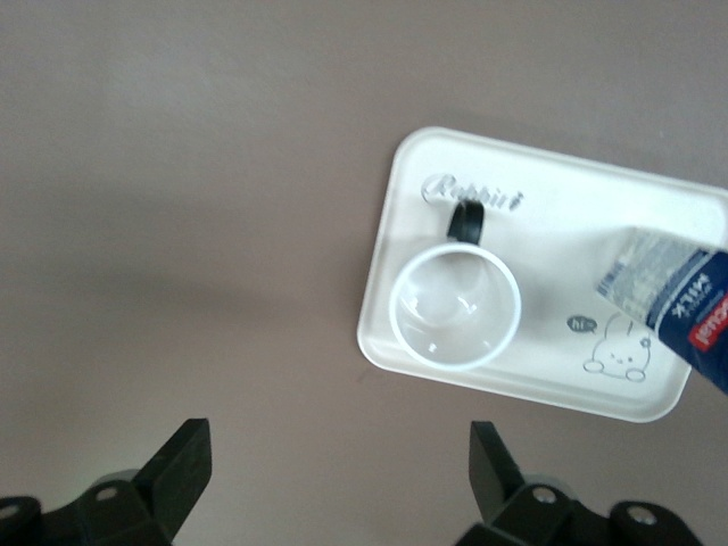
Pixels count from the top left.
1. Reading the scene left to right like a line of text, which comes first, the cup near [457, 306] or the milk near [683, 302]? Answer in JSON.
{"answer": "the cup"}
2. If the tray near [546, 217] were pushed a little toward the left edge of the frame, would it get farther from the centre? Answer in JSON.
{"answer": "no"}
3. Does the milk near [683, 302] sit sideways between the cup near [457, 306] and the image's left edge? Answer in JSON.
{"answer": "no"}
